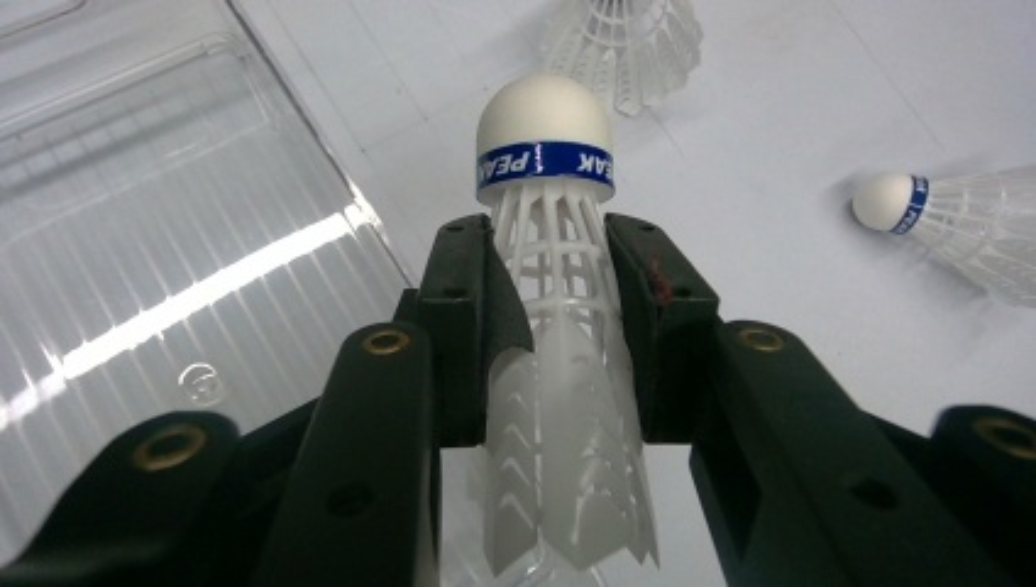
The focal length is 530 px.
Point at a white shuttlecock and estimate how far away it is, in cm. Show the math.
Position in the image: (624, 42)
Edge pixels: (546, 57), (700, 57)
Apparent size = 700 - 546 = 154 px
Real size ≈ 6.5 cm
Distance = focal length · real size / apparent size = 530 · 6.5 / 154 = 22.4 cm
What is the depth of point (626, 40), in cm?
24.3
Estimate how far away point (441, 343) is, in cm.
8.3
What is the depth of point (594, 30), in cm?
24.6
